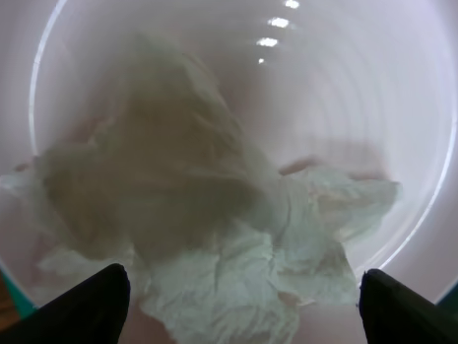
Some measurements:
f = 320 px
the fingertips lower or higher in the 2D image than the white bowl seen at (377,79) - Lower
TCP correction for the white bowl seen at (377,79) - Right by 5 centimetres, up by 5 centimetres
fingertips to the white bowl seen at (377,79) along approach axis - 5 centimetres
